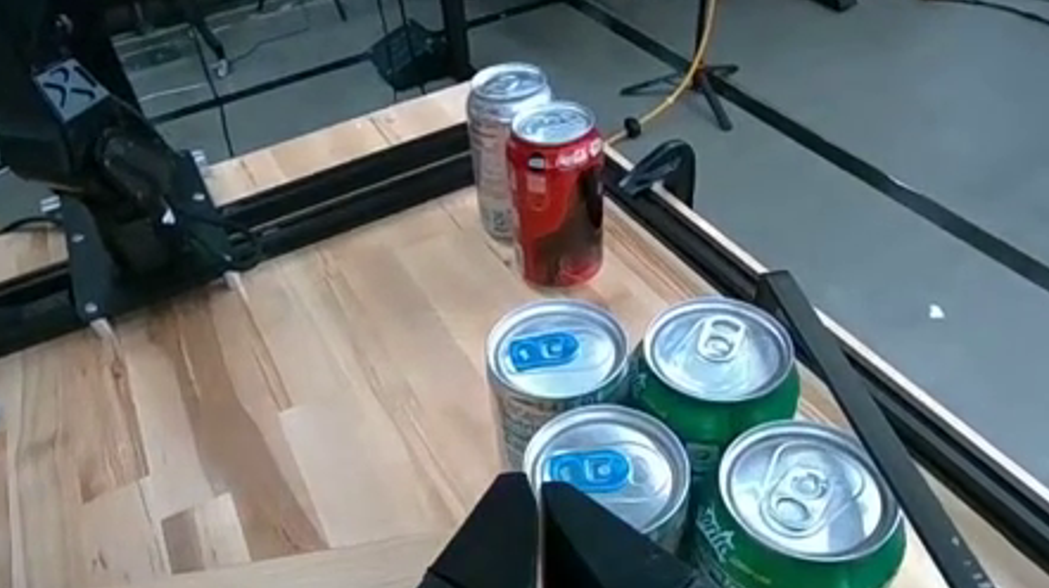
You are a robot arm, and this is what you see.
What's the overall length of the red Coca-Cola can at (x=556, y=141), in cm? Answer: I'd guess 12.8 cm.
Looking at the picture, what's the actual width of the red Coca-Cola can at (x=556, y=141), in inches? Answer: 2.4 in, roughly.
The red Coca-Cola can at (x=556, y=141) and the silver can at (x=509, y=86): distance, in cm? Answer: I get 8.5 cm.
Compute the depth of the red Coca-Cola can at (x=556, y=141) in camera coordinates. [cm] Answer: The depth is 50.1 cm.
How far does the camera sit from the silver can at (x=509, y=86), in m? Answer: Somewhere near 0.557 m.
